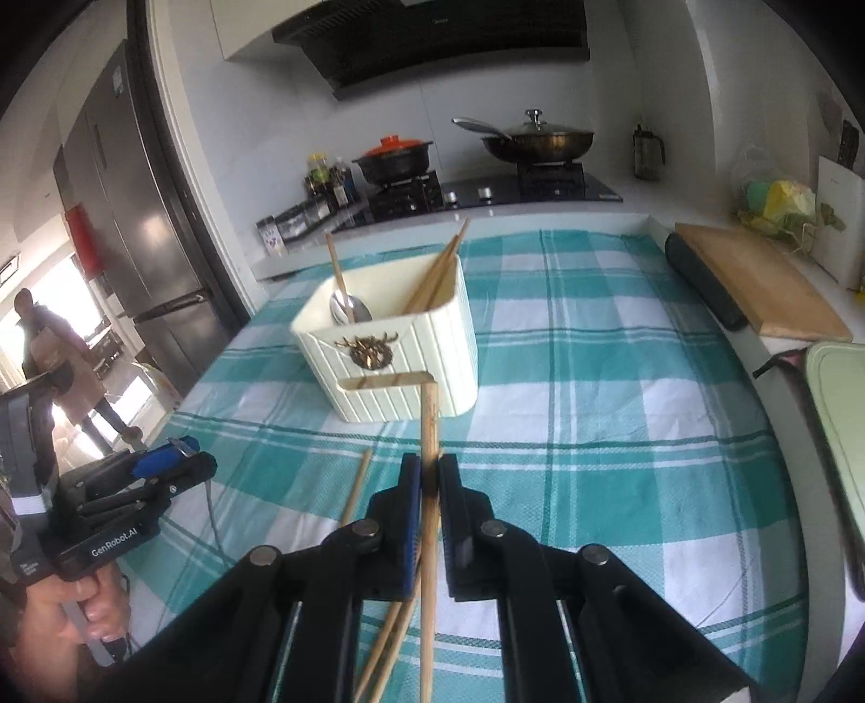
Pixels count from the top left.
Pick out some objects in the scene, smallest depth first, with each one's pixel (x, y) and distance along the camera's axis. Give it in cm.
- white knife holder: [373, 371], 30.0 cm
- metal spoon: [339, 312], 36.2 cm
- metal spoon: [469, 124], 52.4 cm
- black frying pan: [536, 141], 61.3 cm
- black pot: [396, 165], 78.9 cm
- black gas stove: [424, 194], 84.3 cm

